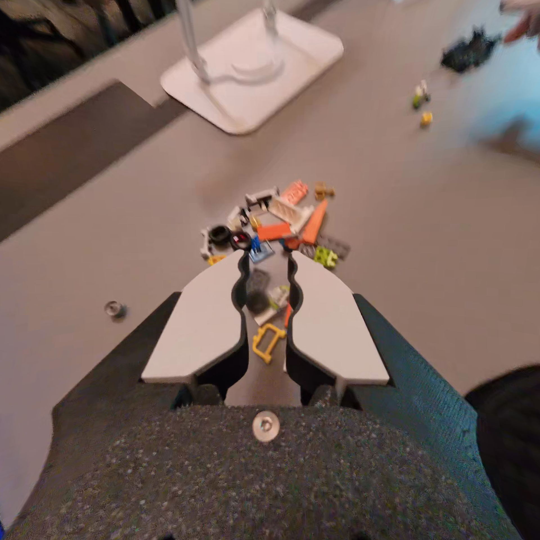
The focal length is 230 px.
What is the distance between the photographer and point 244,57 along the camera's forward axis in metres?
0.31

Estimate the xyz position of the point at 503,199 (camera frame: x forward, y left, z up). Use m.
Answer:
(0.230, -0.237, 0.071)

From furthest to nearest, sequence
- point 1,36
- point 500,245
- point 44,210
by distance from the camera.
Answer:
point 1,36 > point 44,210 > point 500,245

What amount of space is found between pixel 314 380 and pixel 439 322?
0.601 ft

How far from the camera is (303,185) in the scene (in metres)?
0.25

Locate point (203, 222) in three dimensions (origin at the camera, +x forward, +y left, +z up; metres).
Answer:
(0.242, 0.071, 0.051)

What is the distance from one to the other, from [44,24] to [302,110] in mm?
2664

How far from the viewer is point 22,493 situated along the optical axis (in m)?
0.17

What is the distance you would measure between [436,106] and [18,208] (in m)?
0.51

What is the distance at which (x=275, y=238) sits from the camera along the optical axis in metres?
0.23

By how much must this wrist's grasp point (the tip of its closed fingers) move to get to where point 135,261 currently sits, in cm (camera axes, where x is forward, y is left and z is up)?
(8.7, 13.6, -0.1)

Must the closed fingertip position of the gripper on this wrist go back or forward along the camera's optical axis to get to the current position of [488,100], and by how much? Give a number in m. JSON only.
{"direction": "forward", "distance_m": 0.131}

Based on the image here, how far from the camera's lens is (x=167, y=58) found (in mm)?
339

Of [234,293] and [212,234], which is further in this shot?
[212,234]

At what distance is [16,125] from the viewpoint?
30.8 centimetres

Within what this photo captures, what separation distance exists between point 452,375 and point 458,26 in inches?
18.73

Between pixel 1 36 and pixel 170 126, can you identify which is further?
pixel 1 36

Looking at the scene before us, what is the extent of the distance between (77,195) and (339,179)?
0.30 meters

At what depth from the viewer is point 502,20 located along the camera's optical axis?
32.4cm

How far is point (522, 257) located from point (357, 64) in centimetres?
31.1

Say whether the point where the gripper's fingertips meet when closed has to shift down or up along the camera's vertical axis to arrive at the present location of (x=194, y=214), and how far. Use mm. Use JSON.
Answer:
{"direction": "up", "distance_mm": 51}

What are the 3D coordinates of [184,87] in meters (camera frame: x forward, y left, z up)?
(0.309, 0.117, 0.248)

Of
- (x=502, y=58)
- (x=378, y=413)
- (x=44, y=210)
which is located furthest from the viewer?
(x=502, y=58)

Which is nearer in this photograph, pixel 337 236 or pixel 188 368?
pixel 188 368

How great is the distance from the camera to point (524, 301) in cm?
19.7

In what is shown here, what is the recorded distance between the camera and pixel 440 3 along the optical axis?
13.63 inches

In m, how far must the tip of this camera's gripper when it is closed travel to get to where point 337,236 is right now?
0.11
